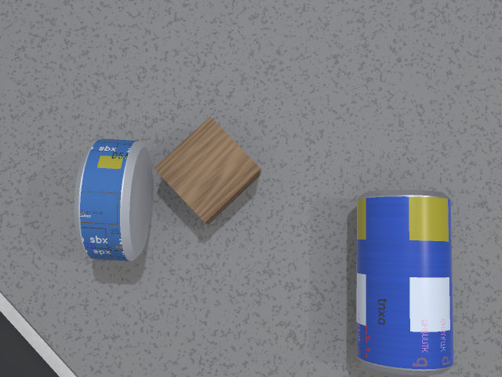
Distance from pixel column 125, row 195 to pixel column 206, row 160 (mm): 71
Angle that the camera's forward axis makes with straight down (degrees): 6
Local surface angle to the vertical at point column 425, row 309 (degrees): 83
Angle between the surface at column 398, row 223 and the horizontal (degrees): 22
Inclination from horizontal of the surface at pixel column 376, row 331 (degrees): 50
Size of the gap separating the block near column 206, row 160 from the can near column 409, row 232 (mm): 74
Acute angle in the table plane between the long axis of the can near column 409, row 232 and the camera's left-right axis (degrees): 89
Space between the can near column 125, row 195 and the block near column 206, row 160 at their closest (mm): 6
